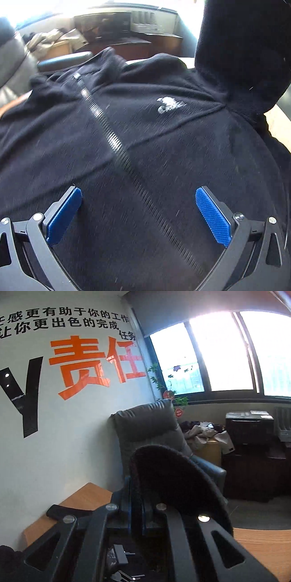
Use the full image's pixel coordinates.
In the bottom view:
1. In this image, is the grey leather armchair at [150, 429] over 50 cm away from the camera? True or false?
True
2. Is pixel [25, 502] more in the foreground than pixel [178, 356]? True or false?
True
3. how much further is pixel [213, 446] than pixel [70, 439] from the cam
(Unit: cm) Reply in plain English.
Looks like 28.5 cm.
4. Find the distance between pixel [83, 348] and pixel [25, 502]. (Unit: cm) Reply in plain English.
Around 128.4 cm, point to point.
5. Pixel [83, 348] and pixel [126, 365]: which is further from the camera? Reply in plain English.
Farther: pixel [126, 365]
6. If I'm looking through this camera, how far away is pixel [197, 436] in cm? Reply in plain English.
126.1 cm, roughly.
